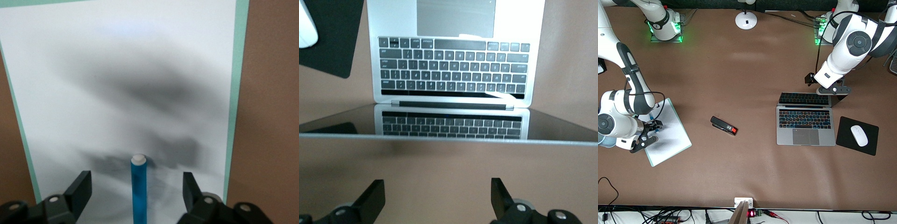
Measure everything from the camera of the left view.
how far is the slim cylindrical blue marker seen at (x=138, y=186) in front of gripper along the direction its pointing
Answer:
18 millimeters ahead.
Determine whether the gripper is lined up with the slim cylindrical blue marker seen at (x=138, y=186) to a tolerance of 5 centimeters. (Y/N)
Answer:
Y
